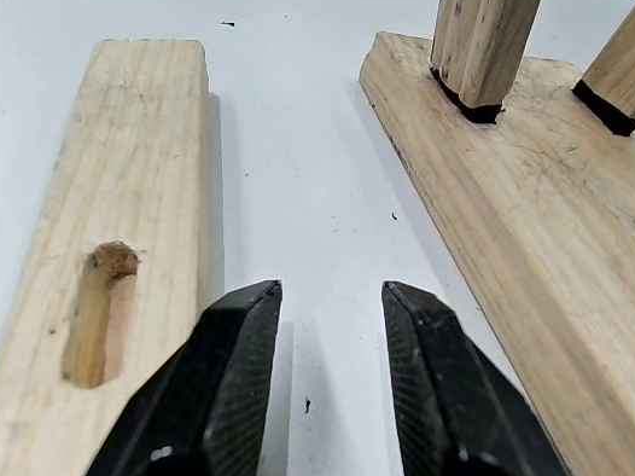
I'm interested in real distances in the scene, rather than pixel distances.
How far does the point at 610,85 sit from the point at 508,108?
61 mm

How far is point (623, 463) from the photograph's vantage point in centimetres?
8.0

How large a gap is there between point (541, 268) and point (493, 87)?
0.08 meters

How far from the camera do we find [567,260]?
0.358ft

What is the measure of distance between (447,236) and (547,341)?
0.171ft

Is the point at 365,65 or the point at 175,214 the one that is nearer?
the point at 175,214

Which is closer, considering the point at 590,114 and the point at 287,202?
the point at 287,202

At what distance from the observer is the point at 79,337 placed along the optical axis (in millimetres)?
78

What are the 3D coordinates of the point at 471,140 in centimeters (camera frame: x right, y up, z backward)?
(5.9, 3.7, -14.1)

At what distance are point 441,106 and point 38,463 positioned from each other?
0.16 meters

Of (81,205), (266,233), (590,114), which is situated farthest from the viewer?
(590,114)

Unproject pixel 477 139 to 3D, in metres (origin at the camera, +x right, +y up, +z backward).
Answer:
(0.062, 0.038, -0.143)

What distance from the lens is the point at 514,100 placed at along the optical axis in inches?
6.77

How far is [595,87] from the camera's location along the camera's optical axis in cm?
18.5

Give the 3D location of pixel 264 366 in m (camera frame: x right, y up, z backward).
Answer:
(-0.012, -0.030, -0.083)

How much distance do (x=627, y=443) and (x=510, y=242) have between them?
6.0 cm

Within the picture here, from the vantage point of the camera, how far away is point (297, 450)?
0.286ft

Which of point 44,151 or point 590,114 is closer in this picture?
point 44,151

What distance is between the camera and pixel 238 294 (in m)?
0.09

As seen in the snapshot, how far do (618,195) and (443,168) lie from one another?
0.07 metres

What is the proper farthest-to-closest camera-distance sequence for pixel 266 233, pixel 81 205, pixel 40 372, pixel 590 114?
1. pixel 590 114
2. pixel 266 233
3. pixel 81 205
4. pixel 40 372

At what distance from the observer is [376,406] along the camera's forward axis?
9.8 centimetres

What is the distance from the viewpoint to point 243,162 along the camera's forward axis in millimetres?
148
